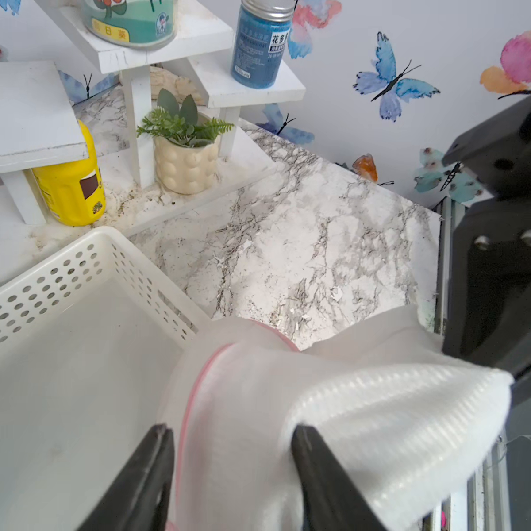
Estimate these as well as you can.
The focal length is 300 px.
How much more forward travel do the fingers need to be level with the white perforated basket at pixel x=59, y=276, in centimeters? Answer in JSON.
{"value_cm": 22.3}
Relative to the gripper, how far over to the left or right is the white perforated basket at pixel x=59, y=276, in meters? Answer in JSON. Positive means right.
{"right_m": -0.185}
